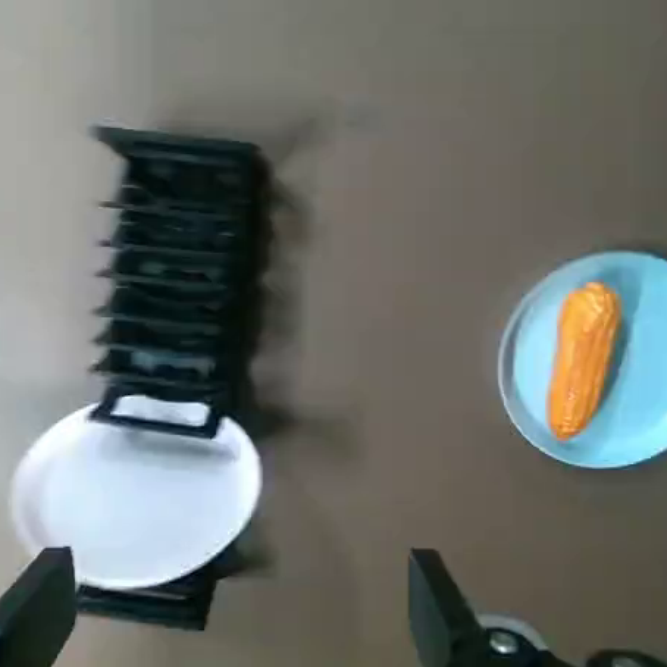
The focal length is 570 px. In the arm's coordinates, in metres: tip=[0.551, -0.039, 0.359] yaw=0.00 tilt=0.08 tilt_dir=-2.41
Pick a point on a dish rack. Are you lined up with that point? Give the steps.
Dish rack: at (188, 241)
Spot straight below the gripper: (292, 348)
Error right in the image ≈ -0.082 m
Error up in the image ≈ 0.094 m
Image right, in the arm's axes = (cos(yaw), sin(yaw)) = (cos(0.00), sin(0.00)) = (1.000, 0.000)
Image up, in the arm's axes = (-sin(yaw), cos(yaw)) = (0.000, 1.000)
Move = error right × image right + error up × image up = -0.082 × (1.000, 0.000) + 0.094 × (0.000, 1.000) = (-0.082, 0.094) m
Target = tip + move = (0.551, -0.039) + (-0.082, 0.094) = (0.469, 0.055) m
Distance to move = √((-0.082)² + 0.094²) = 0.125 m
Lined up (within 0.02 m)? 0.125 ≥ 0.02, so no
